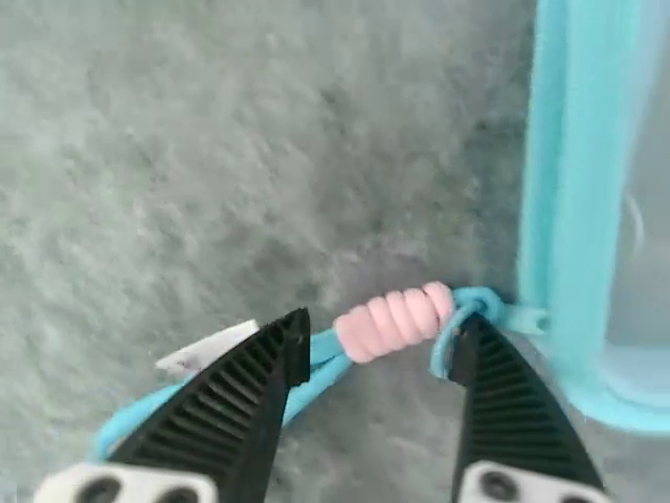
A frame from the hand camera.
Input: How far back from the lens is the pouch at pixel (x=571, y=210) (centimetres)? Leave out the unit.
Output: 12
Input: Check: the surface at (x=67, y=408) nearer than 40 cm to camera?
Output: Yes
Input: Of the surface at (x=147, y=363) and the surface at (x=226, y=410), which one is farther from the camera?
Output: surface at (x=147, y=363)
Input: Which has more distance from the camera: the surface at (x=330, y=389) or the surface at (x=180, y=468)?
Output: surface at (x=330, y=389)
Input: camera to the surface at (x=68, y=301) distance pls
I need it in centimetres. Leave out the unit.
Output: 19
